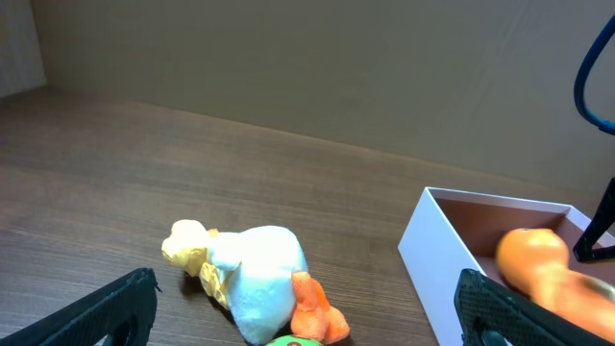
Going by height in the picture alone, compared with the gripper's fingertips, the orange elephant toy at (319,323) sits lower.
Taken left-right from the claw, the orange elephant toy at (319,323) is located 0.9 centimetres to the right.
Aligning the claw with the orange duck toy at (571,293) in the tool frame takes 24.5 centimetres to the right and 15.4 centimetres down.
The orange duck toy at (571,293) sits 32.1 centimetres from the gripper's fingertips.
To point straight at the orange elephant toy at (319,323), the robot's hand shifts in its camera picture down.
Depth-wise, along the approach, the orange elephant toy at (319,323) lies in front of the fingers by 9.5 centimetres.
